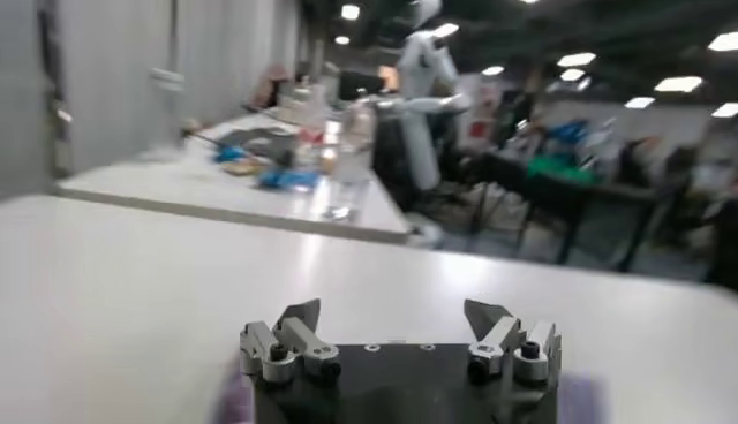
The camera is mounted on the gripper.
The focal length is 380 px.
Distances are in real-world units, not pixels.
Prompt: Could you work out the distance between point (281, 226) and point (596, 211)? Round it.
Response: Looks like 2.3 m.

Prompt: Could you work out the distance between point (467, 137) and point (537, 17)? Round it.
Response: Looks like 3.1 m.

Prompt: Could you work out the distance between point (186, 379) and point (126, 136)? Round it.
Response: Looks like 2.4 m.

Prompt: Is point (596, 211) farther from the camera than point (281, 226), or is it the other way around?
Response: Point (596, 211) is the farther one.

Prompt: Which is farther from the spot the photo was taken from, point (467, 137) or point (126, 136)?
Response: Probably point (467, 137).

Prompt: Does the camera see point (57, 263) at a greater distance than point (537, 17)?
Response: no

